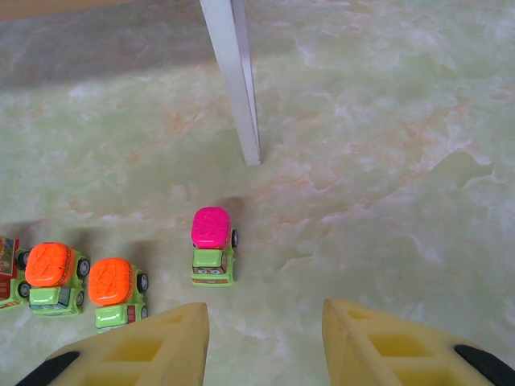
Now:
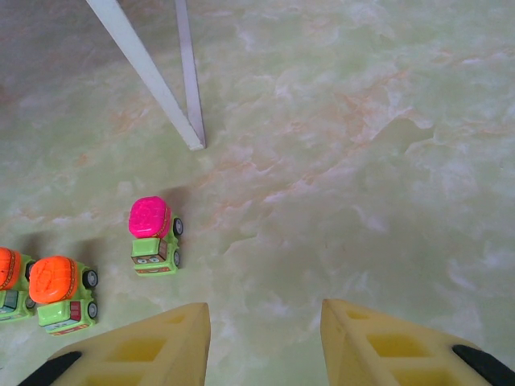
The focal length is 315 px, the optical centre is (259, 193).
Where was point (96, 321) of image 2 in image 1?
hidden
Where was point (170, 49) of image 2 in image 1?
hidden
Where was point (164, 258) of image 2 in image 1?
[224, 271]
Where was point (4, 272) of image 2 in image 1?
[61, 268]
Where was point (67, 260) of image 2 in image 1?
[126, 263]
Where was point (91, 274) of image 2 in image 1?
[143, 278]
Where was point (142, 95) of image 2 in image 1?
[197, 98]
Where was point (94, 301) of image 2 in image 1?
[145, 305]
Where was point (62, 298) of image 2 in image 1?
[120, 302]
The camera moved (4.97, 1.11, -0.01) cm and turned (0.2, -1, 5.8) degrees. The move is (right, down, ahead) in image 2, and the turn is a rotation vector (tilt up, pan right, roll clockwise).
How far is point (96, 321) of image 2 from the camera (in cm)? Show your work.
Same point in image 1: hidden, so can't triangulate
Estimated depth ≈ 22.1 cm
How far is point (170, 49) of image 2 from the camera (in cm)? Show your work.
Same point in image 1: hidden, so can't triangulate
Estimated depth ≈ 31.8 cm
